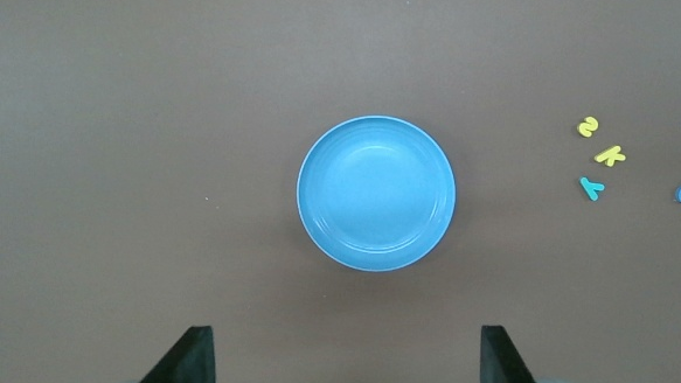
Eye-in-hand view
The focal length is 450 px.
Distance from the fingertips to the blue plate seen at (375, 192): 41.9 centimetres.
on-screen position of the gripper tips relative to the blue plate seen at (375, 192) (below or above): Below.
